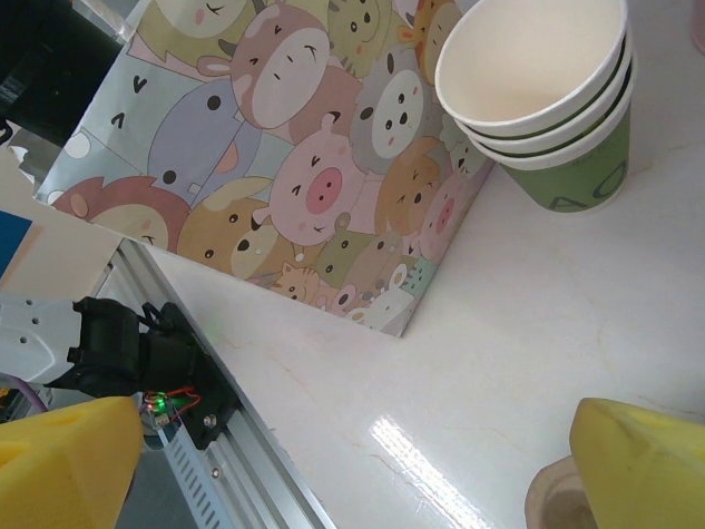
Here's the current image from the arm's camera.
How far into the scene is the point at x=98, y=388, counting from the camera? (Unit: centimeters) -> 39.4
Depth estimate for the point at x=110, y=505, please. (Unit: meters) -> 0.085
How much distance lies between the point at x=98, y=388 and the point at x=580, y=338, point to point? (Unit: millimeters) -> 401
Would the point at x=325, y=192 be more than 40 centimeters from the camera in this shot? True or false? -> False
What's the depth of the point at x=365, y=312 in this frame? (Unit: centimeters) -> 30.5
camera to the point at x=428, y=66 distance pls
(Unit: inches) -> 9.9
